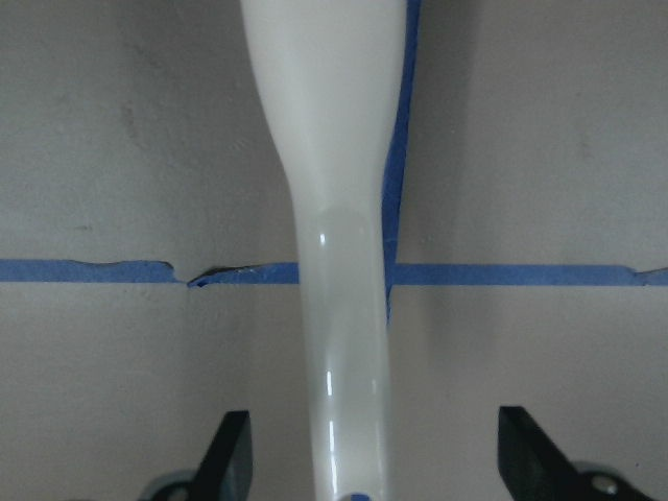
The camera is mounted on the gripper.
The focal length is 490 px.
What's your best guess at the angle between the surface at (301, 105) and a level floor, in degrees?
12
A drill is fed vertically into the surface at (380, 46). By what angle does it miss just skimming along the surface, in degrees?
75
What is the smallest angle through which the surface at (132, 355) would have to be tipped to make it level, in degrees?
0
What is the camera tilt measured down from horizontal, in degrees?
64
